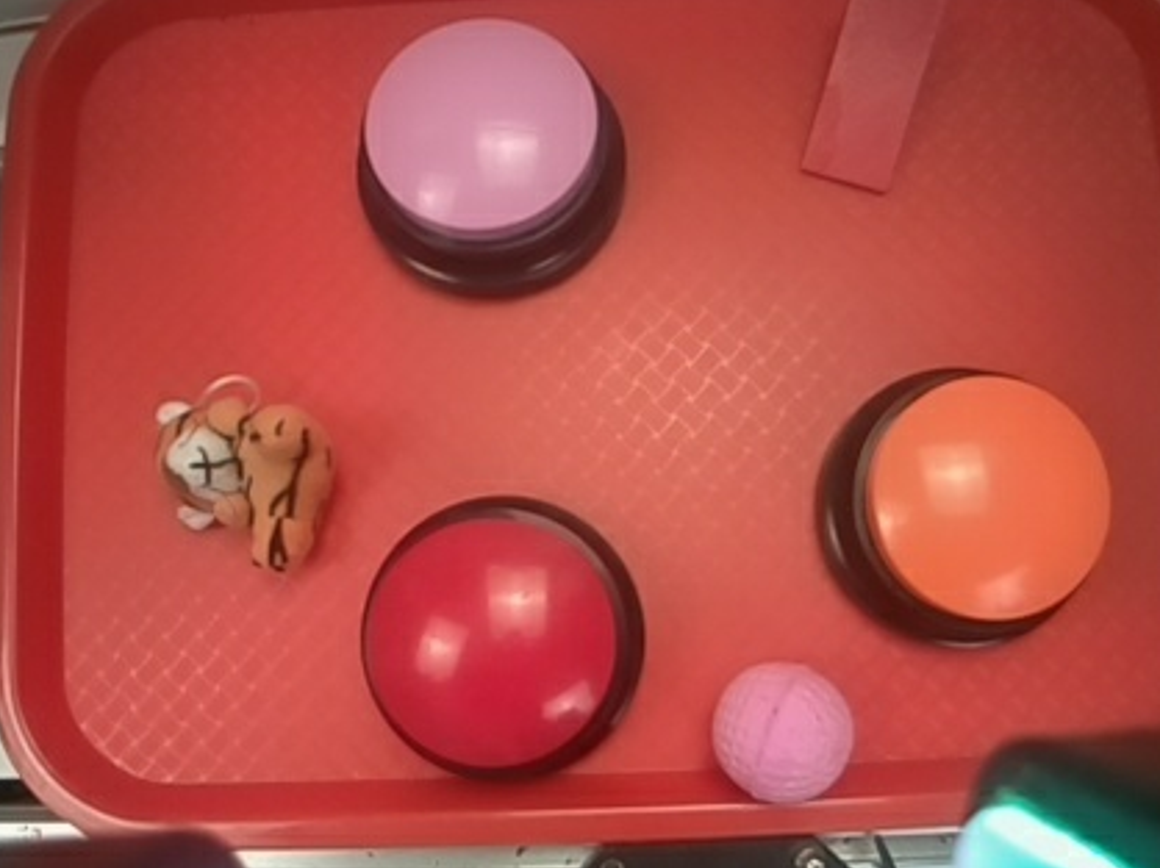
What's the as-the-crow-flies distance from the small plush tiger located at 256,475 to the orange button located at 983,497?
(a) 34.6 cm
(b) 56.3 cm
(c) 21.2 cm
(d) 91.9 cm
c
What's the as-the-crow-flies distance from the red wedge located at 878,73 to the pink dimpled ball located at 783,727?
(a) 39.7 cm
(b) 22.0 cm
b
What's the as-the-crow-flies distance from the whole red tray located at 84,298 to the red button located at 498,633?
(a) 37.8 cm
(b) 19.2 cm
b
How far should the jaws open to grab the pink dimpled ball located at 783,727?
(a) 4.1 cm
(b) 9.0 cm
a
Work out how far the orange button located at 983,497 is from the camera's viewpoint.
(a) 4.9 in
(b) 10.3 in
b
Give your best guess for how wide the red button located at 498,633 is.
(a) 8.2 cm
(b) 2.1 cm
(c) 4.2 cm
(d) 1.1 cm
a
